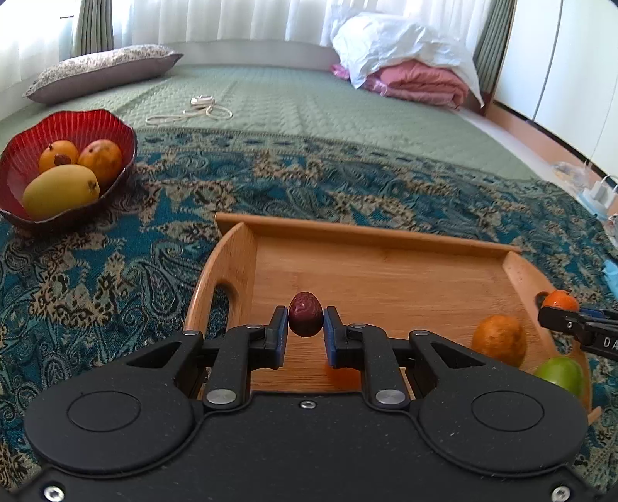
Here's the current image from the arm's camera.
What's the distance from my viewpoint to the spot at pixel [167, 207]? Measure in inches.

Somewhere near 11.4 in.

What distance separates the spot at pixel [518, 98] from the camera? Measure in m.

1.068 m.

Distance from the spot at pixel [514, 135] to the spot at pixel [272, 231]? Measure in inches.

About 60.1 in apart.

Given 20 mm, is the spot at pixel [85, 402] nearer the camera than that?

Nope.

